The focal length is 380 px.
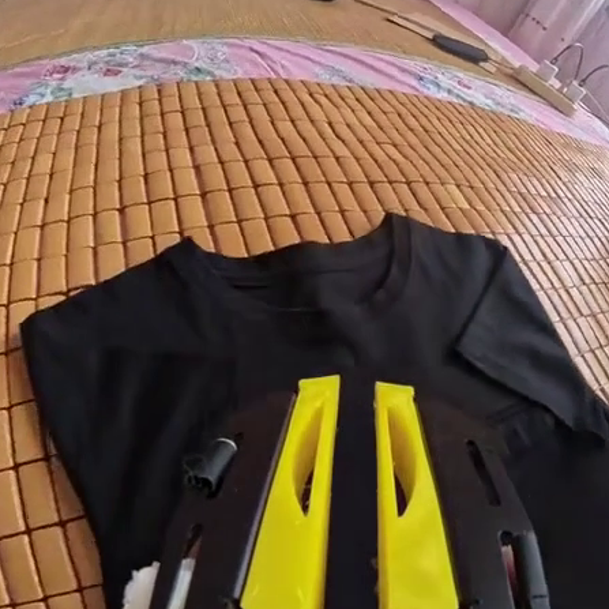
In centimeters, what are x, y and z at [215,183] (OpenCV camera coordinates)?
(-8.1, -11.1, 34.3)

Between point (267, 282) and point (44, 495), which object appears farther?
point (267, 282)

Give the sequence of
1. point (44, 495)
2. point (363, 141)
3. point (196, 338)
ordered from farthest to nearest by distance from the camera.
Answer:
point (363, 141), point (196, 338), point (44, 495)

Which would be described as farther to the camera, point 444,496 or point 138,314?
point 138,314

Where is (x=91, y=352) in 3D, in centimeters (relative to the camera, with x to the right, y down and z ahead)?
(-14.0, 2.6, 23.2)

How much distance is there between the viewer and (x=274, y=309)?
0.277 metres

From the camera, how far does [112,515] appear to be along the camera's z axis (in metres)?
0.179

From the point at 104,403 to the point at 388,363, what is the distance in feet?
0.634

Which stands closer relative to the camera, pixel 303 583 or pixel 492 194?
pixel 303 583

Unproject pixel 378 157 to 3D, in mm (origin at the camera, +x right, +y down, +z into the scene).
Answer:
(78, -168, 418)

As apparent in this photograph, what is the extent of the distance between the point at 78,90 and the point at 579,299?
663 millimetres

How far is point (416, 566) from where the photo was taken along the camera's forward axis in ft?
0.187

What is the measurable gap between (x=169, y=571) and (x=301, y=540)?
0.091ft

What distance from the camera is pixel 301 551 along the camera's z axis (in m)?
0.063

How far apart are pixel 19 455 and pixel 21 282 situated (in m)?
0.131

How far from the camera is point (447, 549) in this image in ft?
0.195

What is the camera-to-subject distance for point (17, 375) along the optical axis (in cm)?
21.4

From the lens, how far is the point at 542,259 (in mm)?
389

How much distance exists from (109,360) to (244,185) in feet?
0.641

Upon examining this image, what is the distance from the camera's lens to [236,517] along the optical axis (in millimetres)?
70

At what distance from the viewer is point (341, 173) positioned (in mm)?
385

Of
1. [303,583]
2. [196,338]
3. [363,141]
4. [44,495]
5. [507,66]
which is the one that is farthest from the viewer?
[507,66]

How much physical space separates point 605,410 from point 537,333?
0.103 metres
